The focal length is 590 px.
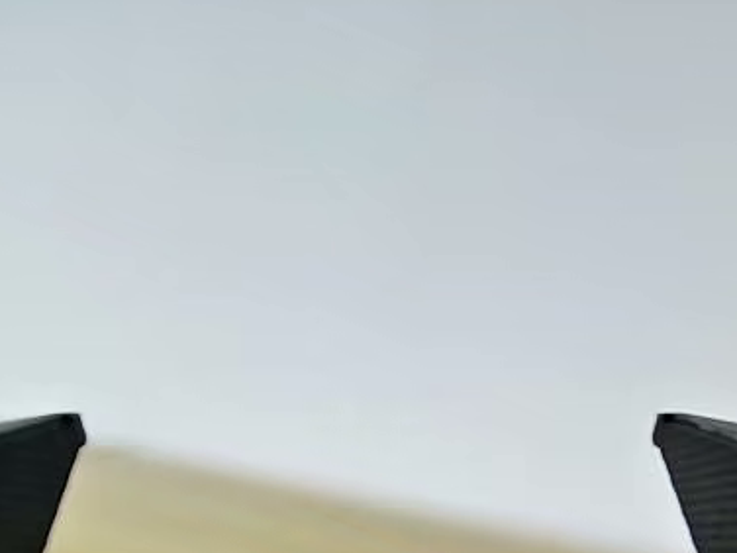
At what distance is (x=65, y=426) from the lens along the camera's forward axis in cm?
8.7

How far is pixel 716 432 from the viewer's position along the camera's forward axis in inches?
3.42

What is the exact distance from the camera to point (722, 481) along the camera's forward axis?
0.08m

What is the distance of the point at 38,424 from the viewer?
3.17 inches

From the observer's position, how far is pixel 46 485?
0.265ft

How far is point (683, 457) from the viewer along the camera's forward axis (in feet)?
0.31

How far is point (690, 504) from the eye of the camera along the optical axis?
0.09 metres
